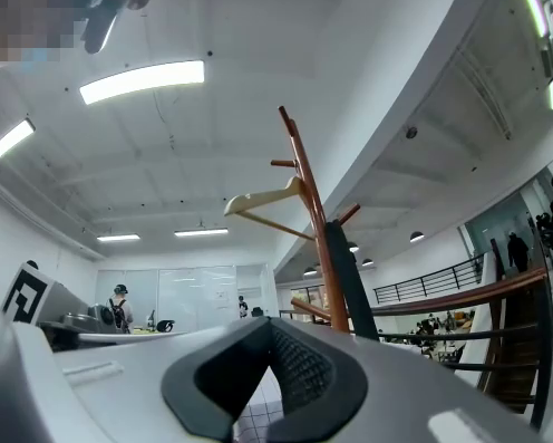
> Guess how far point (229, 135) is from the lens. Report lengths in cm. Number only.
259.4
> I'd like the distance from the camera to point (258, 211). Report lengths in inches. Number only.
169.6
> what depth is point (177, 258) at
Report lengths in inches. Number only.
162.6
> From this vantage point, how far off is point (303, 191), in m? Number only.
0.390
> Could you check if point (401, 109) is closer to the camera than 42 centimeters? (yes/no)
No
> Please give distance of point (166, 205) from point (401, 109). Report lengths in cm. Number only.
466.3
